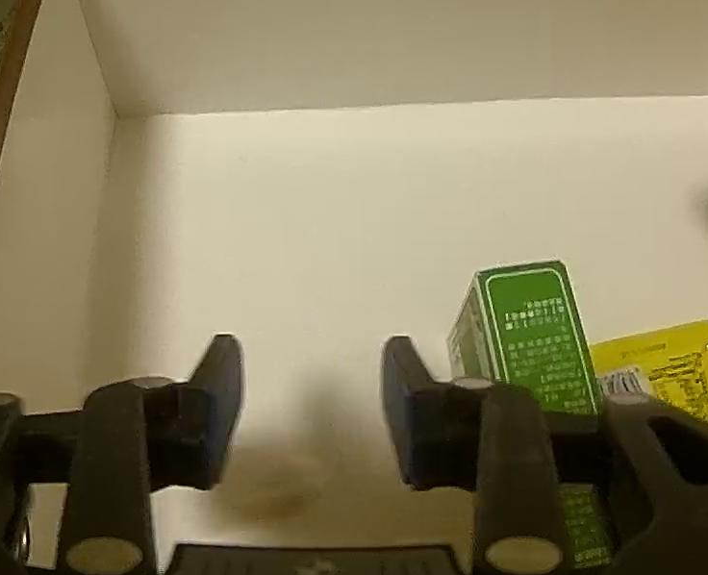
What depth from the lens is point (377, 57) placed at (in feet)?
1.04

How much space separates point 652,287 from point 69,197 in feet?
0.83

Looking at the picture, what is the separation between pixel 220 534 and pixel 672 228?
0.810 feet

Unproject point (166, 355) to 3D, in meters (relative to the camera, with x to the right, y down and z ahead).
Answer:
(-0.076, 0.029, 0.288)

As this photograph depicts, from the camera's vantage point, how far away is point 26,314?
0.21 m

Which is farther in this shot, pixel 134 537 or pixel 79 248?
pixel 79 248

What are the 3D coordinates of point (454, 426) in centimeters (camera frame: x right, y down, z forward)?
(1.5, 2.1, 10.5)

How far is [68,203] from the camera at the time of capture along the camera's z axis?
0.835 ft

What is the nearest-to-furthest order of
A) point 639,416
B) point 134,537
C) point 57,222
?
point 134,537, point 639,416, point 57,222

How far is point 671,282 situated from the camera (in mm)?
316

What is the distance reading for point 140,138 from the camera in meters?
0.33

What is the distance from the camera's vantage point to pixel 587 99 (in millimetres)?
357

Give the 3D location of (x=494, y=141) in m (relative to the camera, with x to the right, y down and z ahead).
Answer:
(0.069, -0.070, 0.345)

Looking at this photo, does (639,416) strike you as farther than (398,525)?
No

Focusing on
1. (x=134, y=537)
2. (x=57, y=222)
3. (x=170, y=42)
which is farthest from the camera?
(x=170, y=42)

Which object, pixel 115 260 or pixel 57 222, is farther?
pixel 115 260

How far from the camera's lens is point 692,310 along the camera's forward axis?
31.0 centimetres

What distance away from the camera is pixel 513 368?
22.6 cm

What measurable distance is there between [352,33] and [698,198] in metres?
0.19

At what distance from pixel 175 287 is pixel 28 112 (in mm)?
110

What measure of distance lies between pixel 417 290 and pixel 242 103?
12.3 cm

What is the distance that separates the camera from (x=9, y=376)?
0.19 meters

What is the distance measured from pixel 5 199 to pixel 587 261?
9.57 inches
